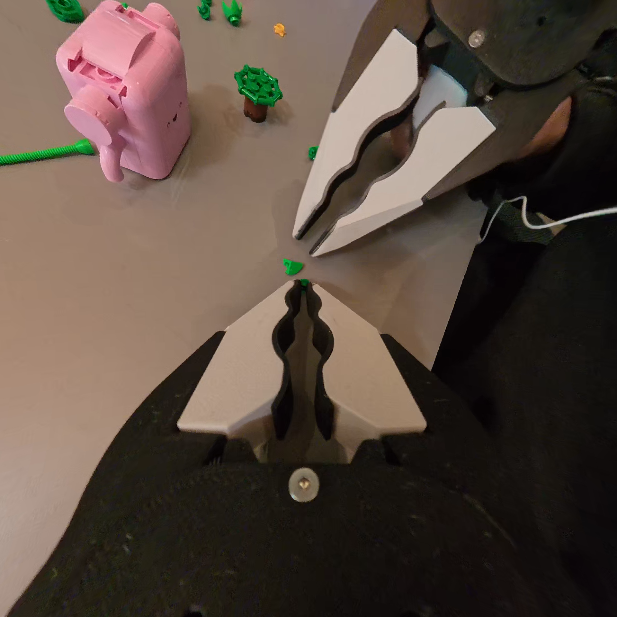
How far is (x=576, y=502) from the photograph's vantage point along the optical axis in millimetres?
127

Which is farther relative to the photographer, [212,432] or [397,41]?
[397,41]

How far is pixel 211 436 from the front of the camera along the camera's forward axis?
6.2 cm

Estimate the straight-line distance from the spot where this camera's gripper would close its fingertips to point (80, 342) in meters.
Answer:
0.11

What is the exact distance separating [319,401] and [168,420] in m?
0.04

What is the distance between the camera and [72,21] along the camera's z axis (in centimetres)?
15.3

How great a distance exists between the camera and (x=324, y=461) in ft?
0.46

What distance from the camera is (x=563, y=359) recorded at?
0.16 meters

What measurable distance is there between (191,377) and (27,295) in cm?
10.0

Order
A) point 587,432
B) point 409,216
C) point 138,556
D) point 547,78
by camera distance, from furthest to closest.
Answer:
point 409,216 → point 587,432 → point 547,78 → point 138,556

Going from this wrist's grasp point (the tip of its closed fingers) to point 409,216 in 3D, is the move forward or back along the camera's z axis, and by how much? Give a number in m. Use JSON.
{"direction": "forward", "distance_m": 0.055}

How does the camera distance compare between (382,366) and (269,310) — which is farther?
(269,310)

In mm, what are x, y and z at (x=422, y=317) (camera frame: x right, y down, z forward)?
(82, 6, 187)

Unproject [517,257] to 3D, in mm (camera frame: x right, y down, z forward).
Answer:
(186, -46, 231)

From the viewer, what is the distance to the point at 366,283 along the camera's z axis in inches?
6.99

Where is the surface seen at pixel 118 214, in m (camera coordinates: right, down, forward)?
(-0.099, -0.049, 0.135)

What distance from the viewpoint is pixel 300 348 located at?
15.1 centimetres

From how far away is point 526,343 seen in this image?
169 millimetres

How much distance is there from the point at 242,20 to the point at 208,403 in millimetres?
281

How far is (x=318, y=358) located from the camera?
0.15 meters

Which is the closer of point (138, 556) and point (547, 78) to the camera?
point (138, 556)

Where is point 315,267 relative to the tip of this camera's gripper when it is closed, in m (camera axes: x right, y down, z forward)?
(0.004, -0.012, 0.015)

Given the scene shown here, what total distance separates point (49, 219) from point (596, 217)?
0.35 meters

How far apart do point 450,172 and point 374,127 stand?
0.04 metres

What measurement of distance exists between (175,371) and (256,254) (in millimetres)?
93

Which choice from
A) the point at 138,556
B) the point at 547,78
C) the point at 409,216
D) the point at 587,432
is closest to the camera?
the point at 138,556

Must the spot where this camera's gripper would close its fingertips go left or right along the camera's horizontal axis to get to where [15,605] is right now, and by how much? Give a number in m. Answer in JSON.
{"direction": "left", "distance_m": 0.046}
